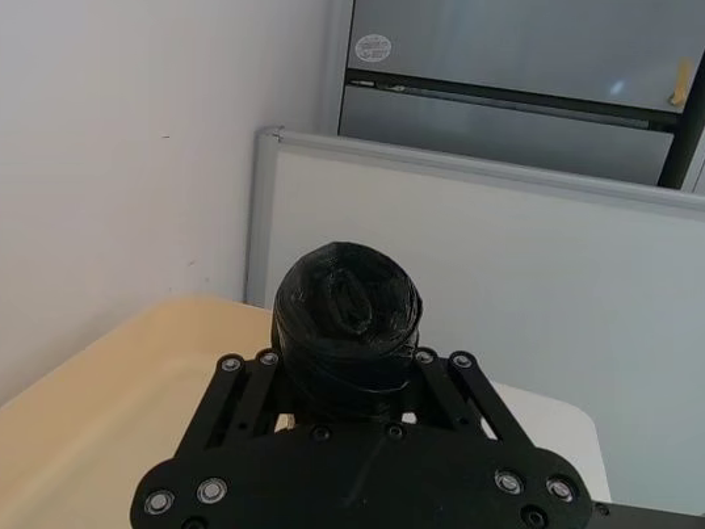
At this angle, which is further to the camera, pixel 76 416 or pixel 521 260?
pixel 521 260

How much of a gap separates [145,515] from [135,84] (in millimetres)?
450

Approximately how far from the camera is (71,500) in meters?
0.410

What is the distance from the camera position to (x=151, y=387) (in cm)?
53.1

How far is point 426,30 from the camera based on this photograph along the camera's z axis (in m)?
1.099

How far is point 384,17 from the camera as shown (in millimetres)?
1098

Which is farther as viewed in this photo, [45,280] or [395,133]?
[395,133]

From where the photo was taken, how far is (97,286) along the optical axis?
49.2cm

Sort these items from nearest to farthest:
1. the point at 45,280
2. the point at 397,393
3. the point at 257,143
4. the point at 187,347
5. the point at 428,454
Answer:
the point at 428,454, the point at 397,393, the point at 45,280, the point at 187,347, the point at 257,143

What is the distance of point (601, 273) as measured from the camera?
0.717 metres

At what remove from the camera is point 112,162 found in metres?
0.462

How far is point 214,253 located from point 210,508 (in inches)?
24.60

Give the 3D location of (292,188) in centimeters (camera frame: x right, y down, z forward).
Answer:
(-8.8, -11.1, 75.3)

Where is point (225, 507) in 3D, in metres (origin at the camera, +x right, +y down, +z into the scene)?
(-0.026, 0.049, 0.102)

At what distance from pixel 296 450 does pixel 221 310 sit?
1.556ft

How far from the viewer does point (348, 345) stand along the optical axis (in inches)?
5.51

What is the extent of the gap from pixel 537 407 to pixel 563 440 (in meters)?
0.053

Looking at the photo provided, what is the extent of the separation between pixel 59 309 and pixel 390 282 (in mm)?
409

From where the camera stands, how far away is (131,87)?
45.9cm

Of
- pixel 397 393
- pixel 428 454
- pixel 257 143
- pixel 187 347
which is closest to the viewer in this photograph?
pixel 428 454

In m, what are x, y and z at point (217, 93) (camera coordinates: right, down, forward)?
(-0.157, -0.198, 0.596)

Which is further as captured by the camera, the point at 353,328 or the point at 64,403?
the point at 64,403

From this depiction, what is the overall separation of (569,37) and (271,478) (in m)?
1.170
